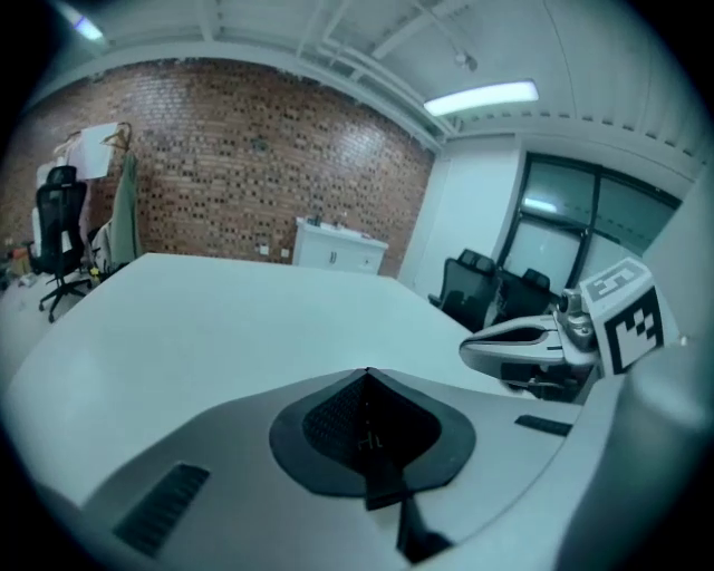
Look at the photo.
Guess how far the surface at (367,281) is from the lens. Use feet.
Approximately 1.7 feet.

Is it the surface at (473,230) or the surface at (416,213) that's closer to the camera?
The surface at (473,230) is in front.

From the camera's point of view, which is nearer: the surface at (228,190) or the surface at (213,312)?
The nearer one is the surface at (213,312).

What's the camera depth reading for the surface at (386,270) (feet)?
That's 8.8 feet.

